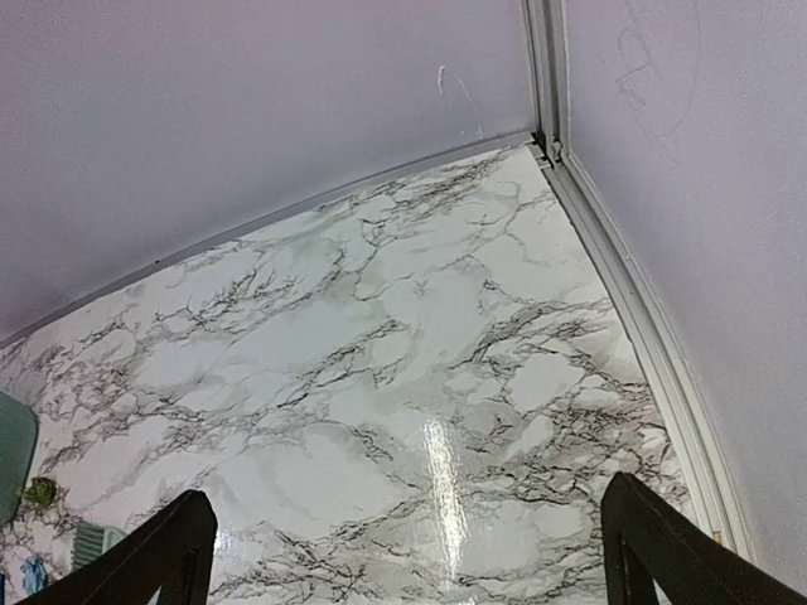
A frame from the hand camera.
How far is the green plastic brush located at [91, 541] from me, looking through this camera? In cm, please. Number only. 33.0
